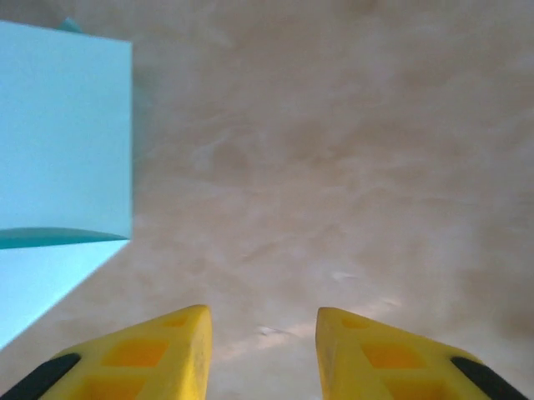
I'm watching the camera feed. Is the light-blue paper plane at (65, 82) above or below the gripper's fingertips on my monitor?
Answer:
above
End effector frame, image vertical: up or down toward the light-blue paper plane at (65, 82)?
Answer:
up
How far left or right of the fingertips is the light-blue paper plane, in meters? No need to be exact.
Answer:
left 0.09 metres
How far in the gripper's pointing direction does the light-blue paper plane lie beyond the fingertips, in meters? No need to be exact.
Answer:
approximately 0.09 metres
